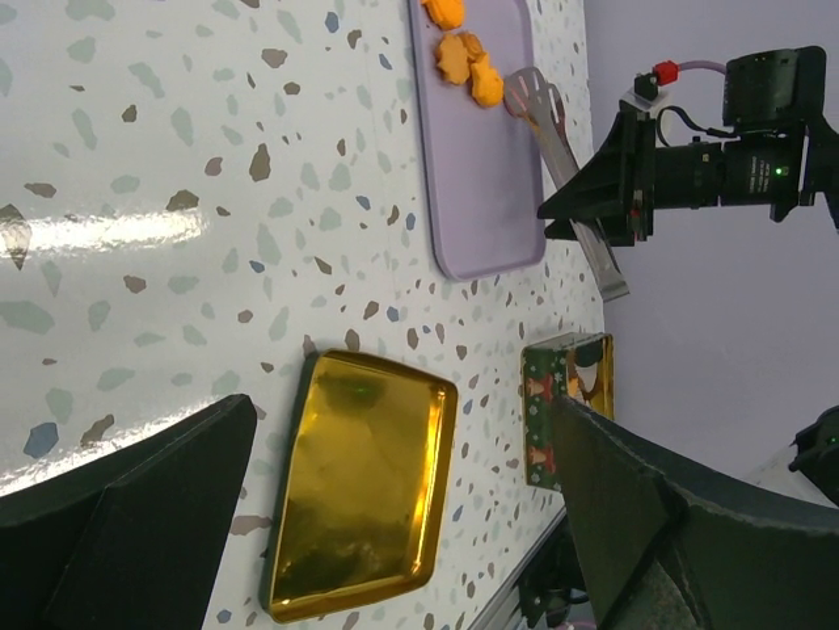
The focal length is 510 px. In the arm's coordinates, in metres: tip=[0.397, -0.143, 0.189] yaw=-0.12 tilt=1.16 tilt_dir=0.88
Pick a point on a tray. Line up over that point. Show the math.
Tray: pixel (359, 511)
Spot straight below the gripper: (136, 373)
Error right in the picture ≈ 0.164 m
Error up in the picture ≈ -0.112 m
Picture right, in the arm's axes = (cos(yaw), sin(yaw)) = (cos(-0.12), sin(-0.12)) = (0.993, -0.120)
Picture up, in the arm's axes = (-sin(yaw), cos(yaw)) = (0.120, 0.993)
Move = error right × picture right + error up × picture up = 0.164 × (0.993, -0.120) + (-0.112) × (0.120, 0.993) = (0.149, -0.131) m
New position = tip + move = (0.397, -0.143) + (0.149, -0.131) = (0.546, -0.274) m
Distance to move = √(0.149² + (-0.131)²) = 0.198 m
Already lined up (within 0.02 m)? 0.198 ≥ 0.02, so no
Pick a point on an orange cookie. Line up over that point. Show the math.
Orange cookie: pixel (452, 58)
Spot straight below the gripper: (136, 373)
Error right in the picture ≈ 0.252 m
Error up in the picture ≈ 0.268 m
Picture right, in the arm's axes = (cos(yaw), sin(yaw)) = (cos(-0.12), sin(-0.12)) = (0.993, -0.120)
Picture up, in the arm's axes = (-sin(yaw), cos(yaw)) = (0.120, 0.993)
Move = error right × picture right + error up × picture up = 0.252 × (0.993, -0.120) + 0.268 × (0.120, 0.993) = (0.282, 0.236) m
New position = tip + move = (0.397, -0.143) + (0.282, 0.236) = (0.679, 0.093) m
Distance to move = √(0.282² + 0.236²) = 0.368 m
Already lined up (within 0.02 m)? 0.368 ≥ 0.02, so no
